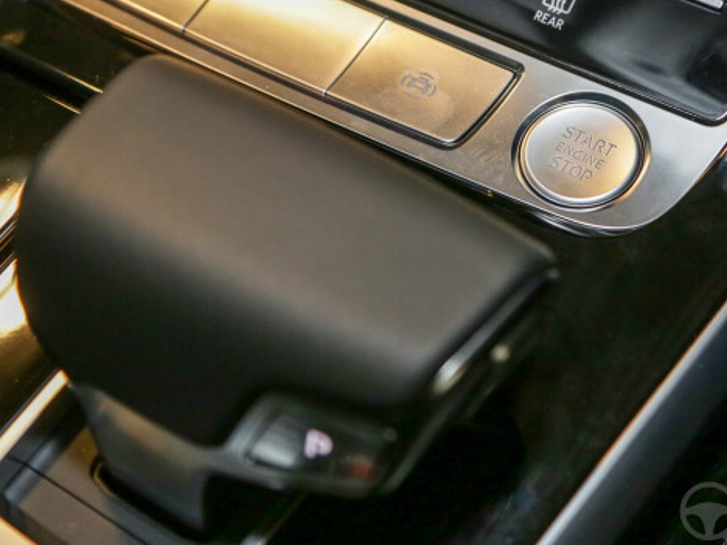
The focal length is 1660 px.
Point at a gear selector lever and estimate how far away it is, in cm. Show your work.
Position in the image: (258, 291)
Endpoints: (20, 211), (500, 370)
Size in pixels = √((500 - 20)² + (370 - 211)²) = 506 px
Actual size ≈ 10.6 cm
Depth = focal length · actual size / size in pixels = 1660 · 10.6 / 506 = 34.8 cm
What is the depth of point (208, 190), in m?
0.356
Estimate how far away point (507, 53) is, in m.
0.440
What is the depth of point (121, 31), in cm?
46.2
